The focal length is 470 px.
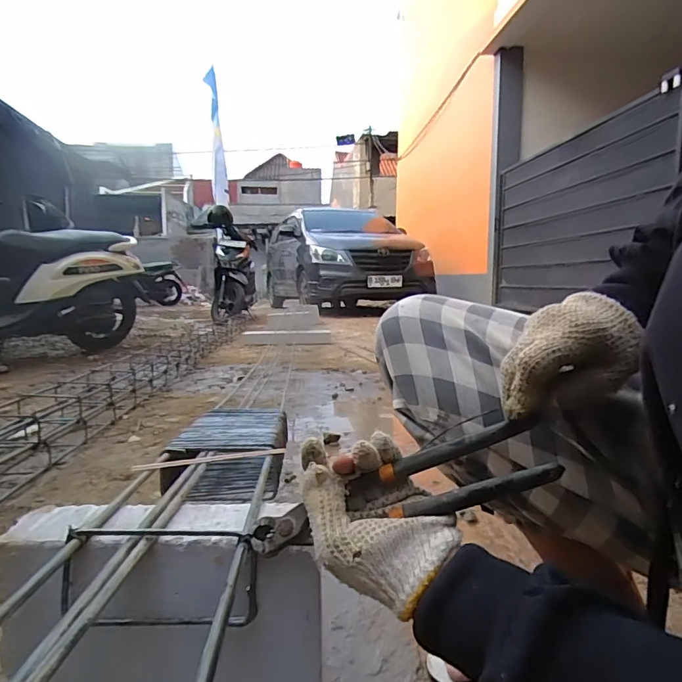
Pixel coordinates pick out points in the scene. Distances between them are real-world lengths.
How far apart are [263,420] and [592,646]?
57.7cm

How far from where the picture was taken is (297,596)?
1.813ft

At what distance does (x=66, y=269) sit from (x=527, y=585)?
110.90 inches

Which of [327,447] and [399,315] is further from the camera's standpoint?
[327,447]

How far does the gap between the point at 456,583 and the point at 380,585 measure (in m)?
0.049

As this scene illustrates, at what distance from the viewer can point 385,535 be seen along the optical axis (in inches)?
12.23

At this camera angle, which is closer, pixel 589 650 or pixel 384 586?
pixel 589 650

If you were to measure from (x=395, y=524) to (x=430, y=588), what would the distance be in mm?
43

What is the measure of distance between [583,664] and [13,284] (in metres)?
2.761

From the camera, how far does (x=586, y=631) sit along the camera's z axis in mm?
242

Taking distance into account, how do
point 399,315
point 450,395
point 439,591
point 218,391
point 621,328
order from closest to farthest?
point 439,591 → point 621,328 → point 450,395 → point 399,315 → point 218,391

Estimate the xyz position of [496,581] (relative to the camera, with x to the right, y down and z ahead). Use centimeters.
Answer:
(9.2, 14.3, 27.9)

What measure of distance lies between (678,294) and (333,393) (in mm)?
1560

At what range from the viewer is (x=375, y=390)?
1.788 meters

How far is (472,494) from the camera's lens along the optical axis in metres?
0.327

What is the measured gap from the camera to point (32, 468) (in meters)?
1.016

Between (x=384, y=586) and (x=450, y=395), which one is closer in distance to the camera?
(x=384, y=586)

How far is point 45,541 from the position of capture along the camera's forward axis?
0.370 metres

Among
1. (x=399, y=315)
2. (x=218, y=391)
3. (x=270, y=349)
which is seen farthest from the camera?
(x=270, y=349)

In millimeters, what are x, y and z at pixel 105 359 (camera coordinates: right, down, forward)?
(-1341, 107, 2678)

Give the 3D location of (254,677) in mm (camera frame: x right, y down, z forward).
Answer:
(-87, 338, 472)

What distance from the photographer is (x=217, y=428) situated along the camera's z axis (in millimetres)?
695

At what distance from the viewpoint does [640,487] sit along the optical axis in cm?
37.4
